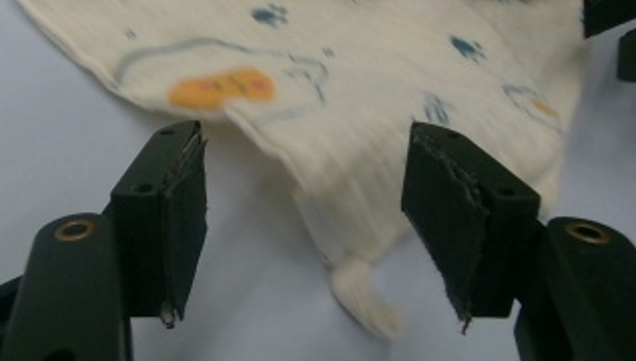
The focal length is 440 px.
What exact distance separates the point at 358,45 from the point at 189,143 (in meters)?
0.096

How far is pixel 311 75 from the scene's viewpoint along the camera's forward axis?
144 millimetres

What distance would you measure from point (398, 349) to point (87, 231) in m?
0.100

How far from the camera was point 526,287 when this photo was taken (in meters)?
0.079

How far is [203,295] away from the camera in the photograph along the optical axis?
0.420 ft

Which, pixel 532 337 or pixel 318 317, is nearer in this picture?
pixel 532 337

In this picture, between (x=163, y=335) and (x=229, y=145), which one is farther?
(x=229, y=145)

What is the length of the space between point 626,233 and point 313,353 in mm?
137

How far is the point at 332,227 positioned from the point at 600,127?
0.158 m

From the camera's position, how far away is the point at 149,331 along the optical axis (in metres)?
0.119

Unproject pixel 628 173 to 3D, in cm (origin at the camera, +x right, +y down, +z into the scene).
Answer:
(13.4, -0.3, 20.0)

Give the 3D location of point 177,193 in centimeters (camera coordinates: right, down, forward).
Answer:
(-2.6, 0.2, 7.8)

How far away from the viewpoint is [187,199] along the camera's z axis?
0.085 meters

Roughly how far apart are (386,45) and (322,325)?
0.104m

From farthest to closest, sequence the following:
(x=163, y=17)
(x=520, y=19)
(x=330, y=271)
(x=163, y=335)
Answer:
(x=520, y=19) → (x=163, y=17) → (x=330, y=271) → (x=163, y=335)

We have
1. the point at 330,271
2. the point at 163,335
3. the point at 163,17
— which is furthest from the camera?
the point at 163,17

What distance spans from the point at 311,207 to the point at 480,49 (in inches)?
4.20

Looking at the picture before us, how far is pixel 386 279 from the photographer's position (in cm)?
14.6

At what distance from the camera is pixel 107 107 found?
0.150 m

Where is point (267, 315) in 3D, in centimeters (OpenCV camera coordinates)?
(-1.5, 4.0, 13.0)

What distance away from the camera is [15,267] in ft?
0.385

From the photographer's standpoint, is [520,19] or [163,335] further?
[520,19]

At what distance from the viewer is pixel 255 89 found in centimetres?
13.1
